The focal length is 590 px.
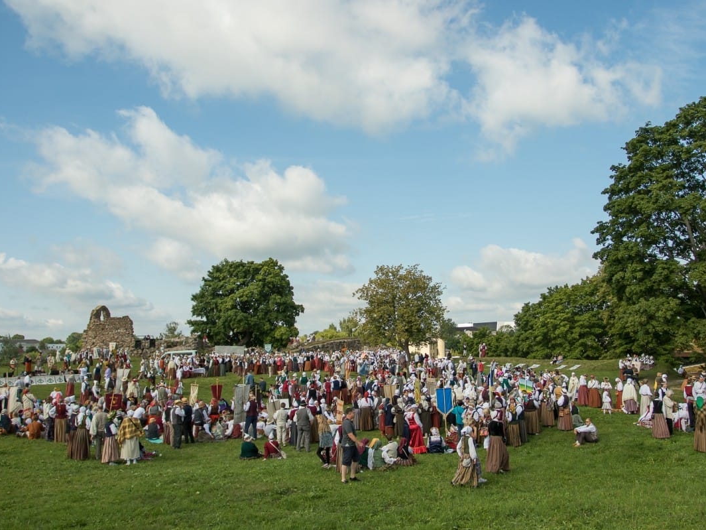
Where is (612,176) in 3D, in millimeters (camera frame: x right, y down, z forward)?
(15184, -5146, 34383)

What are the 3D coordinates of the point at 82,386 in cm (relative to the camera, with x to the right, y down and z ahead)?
(-1232, 553, 2720)

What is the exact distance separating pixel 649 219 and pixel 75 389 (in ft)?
105

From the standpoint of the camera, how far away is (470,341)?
65.3m

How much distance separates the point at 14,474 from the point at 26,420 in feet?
24.1

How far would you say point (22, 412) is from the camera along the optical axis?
73.4 ft

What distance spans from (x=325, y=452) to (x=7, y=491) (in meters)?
7.19

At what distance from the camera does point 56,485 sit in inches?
541

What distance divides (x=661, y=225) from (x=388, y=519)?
2714 centimetres

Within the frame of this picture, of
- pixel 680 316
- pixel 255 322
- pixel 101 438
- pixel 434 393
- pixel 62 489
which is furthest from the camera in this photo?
pixel 255 322

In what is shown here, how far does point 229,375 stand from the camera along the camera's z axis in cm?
3901

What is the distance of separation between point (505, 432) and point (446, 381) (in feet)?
24.9

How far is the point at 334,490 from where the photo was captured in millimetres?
13086

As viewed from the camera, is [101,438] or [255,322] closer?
[101,438]

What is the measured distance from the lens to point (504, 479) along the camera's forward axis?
556 inches

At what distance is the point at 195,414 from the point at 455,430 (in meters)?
8.98

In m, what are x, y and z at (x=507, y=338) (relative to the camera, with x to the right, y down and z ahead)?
(15.01, 7.16, 57.32)

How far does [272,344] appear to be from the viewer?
58.8 metres

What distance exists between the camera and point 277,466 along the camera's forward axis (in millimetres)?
15557

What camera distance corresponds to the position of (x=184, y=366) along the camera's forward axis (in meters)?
38.2

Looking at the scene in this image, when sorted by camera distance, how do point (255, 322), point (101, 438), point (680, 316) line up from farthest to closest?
1. point (255, 322)
2. point (680, 316)
3. point (101, 438)

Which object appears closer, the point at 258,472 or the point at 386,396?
the point at 258,472

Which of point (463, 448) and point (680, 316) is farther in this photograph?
point (680, 316)
